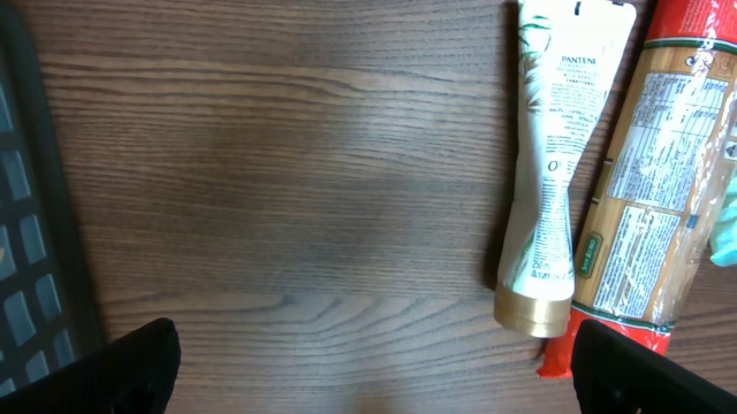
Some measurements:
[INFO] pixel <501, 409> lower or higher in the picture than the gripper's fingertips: lower
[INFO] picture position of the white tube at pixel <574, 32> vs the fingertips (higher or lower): higher
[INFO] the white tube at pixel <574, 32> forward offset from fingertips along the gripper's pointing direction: 0.176m
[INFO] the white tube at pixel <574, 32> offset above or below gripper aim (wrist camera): up: 0.069m
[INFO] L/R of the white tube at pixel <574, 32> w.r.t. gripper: right
